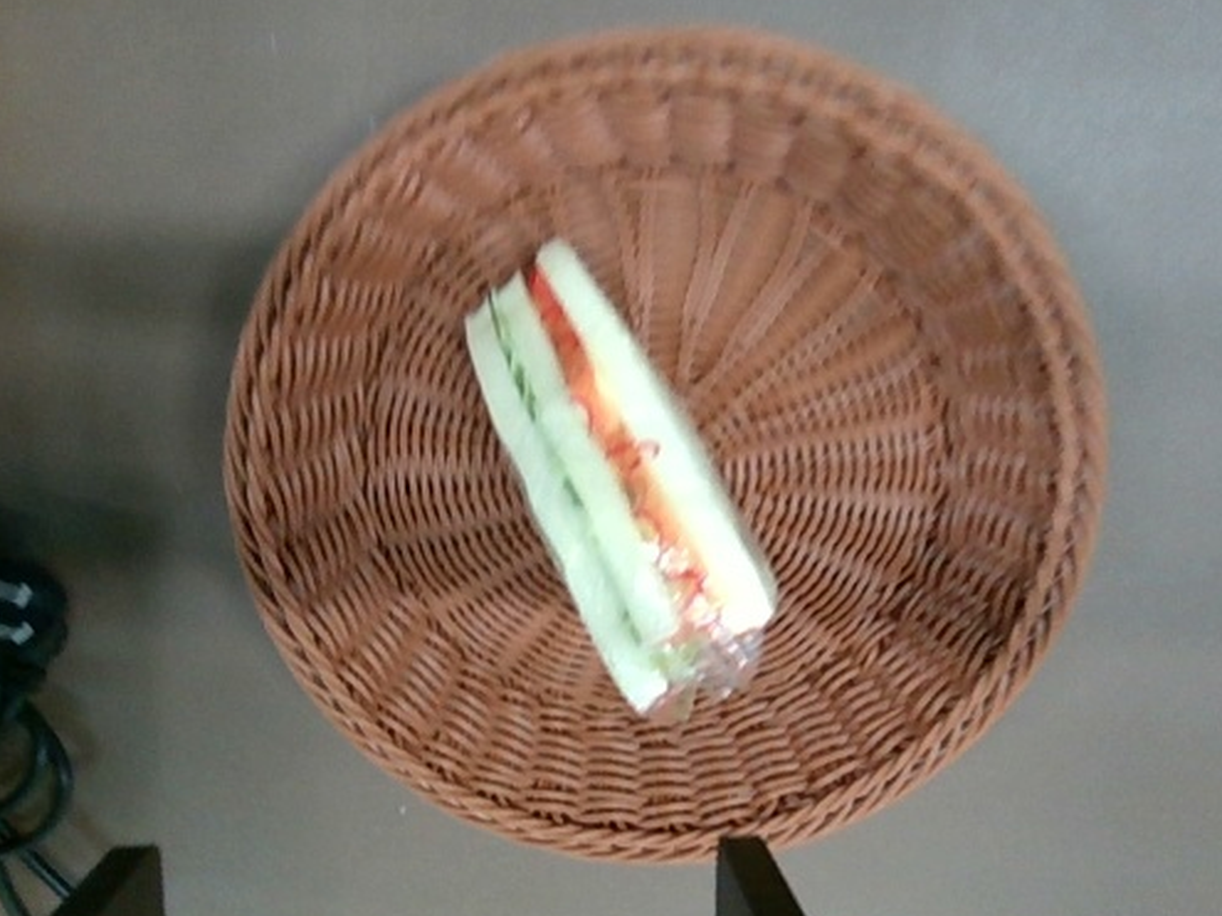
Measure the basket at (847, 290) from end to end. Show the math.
True size ≈ 28.8 cm
Edges: (225, 445), (1102, 445)
Apparent size = 1102 − 225 = 877 px
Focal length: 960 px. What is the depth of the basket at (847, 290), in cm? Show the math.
Distance = focal length × true size / apparent size = 960 × 28.8 / 877 = 31.5 cm
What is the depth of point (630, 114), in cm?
29.8
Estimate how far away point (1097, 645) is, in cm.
39.2
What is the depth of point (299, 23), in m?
0.333
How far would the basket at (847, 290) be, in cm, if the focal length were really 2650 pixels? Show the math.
Distance = focal length × true size / apparent size = 2650 × 28.8 / 877 = 87.0 cm
